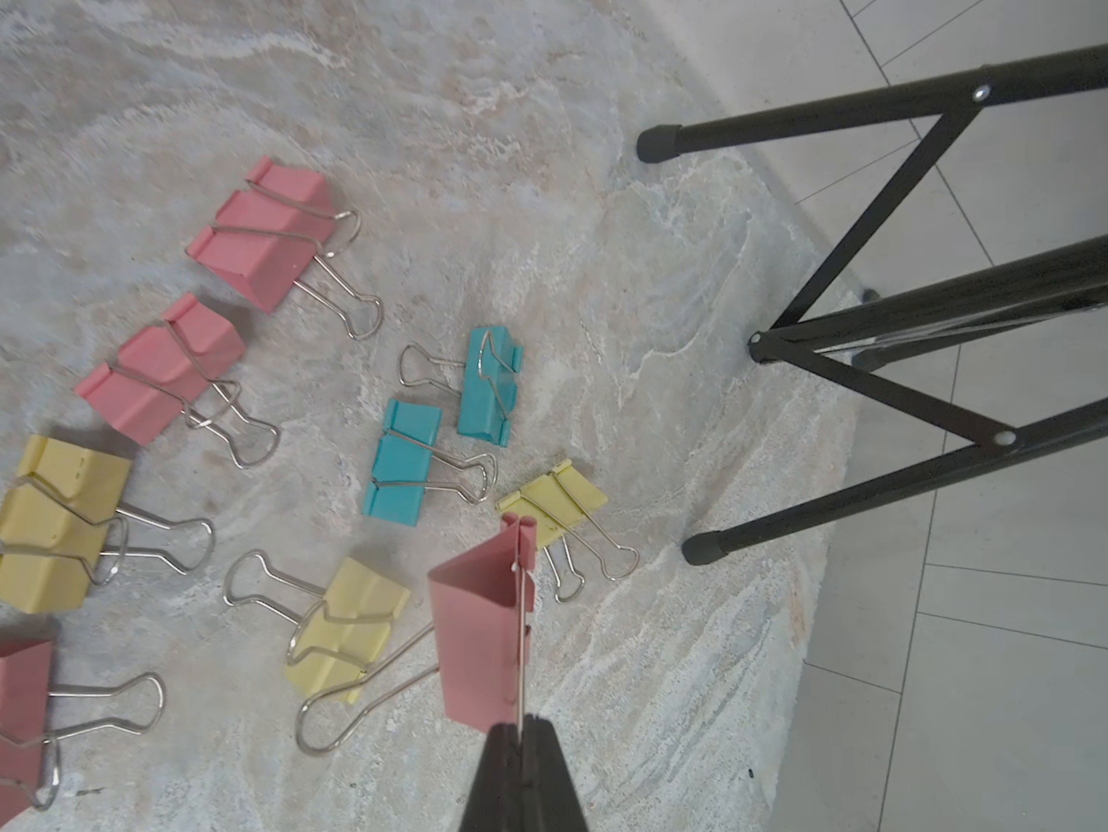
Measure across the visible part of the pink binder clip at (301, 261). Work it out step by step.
Real size ≈ 5.0 cm
Opposite edges: (265, 311), (339, 212)
Size in the image = √((339 - 265)² + (311 - 212)²) = 124 px
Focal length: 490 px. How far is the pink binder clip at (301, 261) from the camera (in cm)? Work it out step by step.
Distance from the camera = focal length · real size / size in the image = 490 · 5.0 / 124 = 19.8 cm
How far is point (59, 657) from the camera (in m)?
0.170
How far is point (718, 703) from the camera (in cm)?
33.6
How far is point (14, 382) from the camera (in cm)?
16.6
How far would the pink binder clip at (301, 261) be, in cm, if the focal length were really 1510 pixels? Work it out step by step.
Distance from the camera = focal length · real size / size in the image = 1510 · 5.0 / 124 = 60.9 cm
